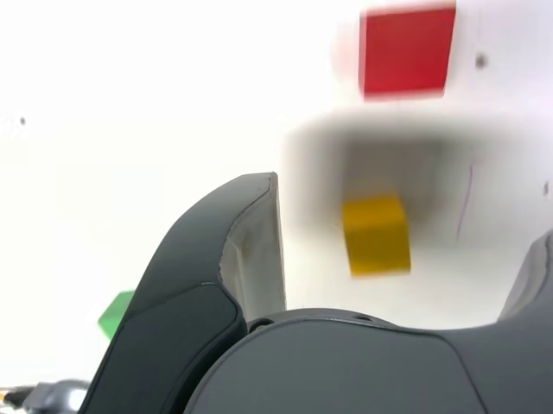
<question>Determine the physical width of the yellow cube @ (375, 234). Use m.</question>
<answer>0.041</answer>
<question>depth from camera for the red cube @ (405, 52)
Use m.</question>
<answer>0.166</answer>
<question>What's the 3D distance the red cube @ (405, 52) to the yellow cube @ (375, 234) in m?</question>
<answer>0.108</answer>
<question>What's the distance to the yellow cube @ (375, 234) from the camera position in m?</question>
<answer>0.219</answer>
